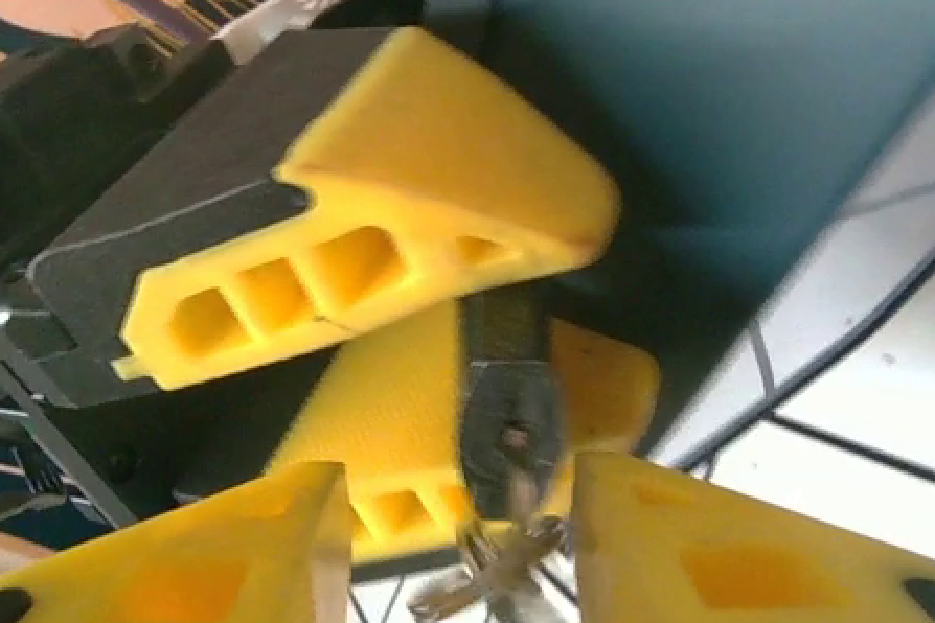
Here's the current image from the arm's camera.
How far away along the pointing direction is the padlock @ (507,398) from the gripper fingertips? 0.009 metres from the fingertips.
